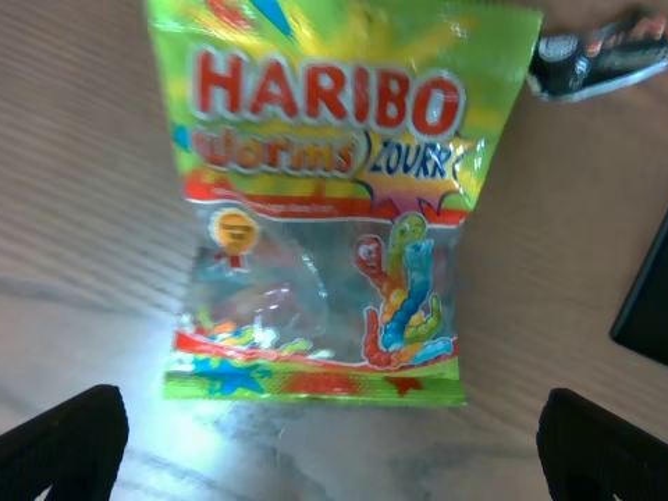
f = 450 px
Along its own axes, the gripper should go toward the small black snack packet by 118 mm right and 59 mm up.
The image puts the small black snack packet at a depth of 201 mm.
